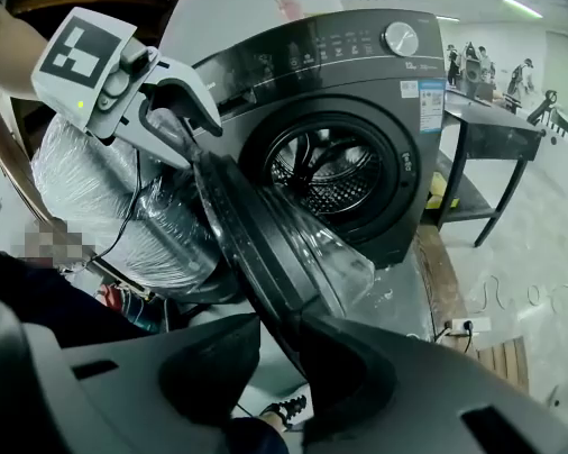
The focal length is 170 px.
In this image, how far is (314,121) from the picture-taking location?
0.324 m

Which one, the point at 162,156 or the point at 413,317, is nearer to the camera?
the point at 162,156

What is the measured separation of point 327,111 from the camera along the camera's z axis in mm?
304

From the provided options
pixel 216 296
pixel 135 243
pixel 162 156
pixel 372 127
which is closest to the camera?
pixel 162 156

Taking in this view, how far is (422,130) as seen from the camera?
0.278 m

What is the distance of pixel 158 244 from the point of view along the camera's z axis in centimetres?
52.9

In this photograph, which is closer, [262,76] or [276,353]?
[262,76]

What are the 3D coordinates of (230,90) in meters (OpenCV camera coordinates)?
(-0.108, -0.284, 0.289)

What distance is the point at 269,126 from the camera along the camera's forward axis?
0.337 meters

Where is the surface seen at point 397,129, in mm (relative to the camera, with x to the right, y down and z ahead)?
(243, -208, 296)

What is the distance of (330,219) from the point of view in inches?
24.03

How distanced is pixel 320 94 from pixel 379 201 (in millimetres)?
333

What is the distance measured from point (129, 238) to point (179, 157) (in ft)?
1.805

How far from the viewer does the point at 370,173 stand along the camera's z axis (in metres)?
0.514

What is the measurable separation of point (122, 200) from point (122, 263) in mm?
363

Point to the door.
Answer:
(259,235)

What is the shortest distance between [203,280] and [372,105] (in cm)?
82.0

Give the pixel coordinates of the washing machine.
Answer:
(370, 81)

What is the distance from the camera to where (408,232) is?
51.2 centimetres
